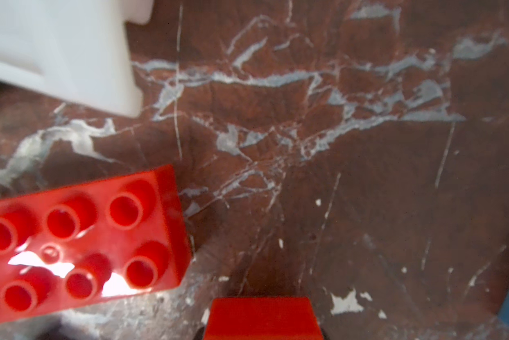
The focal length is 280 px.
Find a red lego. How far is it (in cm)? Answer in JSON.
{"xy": [35, 254], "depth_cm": 7.5}
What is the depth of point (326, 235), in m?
0.098
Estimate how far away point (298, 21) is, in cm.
8.7
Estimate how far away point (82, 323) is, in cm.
9.8
